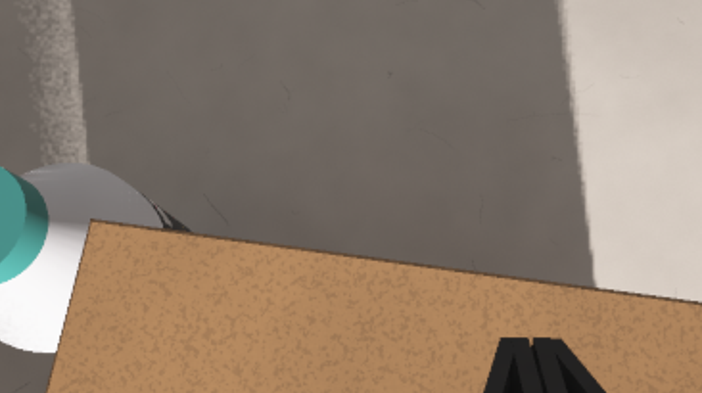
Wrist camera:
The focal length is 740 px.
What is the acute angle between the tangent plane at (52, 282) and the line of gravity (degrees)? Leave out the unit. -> 25
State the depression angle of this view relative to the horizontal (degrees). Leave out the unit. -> 77
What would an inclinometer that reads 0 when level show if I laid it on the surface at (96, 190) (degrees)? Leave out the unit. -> 65
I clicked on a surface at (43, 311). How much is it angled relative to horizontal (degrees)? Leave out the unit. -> 65
